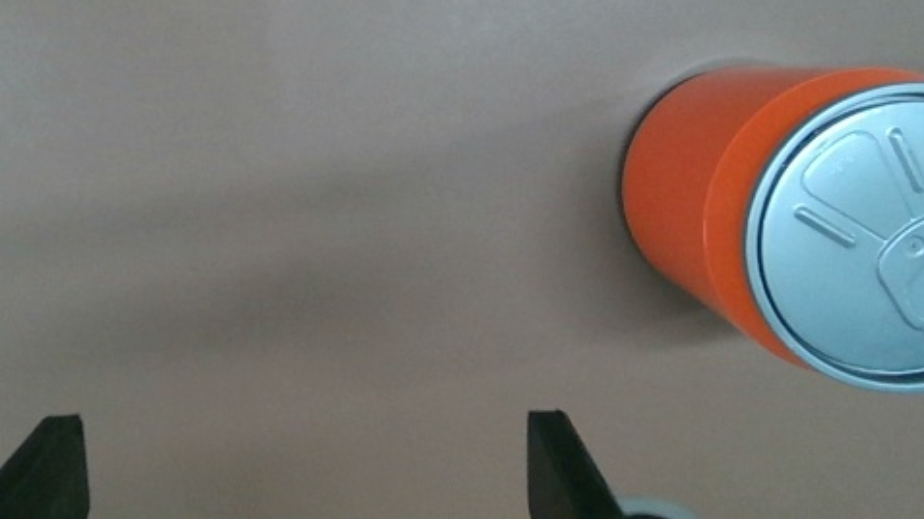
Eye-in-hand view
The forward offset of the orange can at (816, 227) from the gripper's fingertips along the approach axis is 229 millimeters.
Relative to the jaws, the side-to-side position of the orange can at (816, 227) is 257 millimeters to the right.
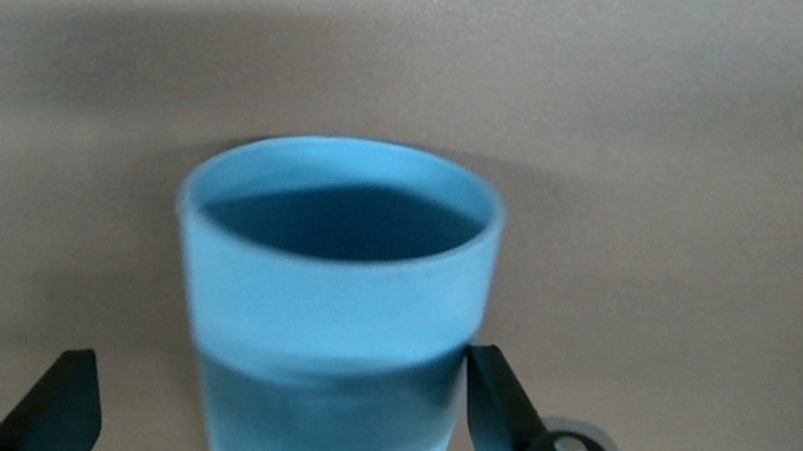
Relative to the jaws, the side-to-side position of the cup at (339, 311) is 14 millimeters to the right.
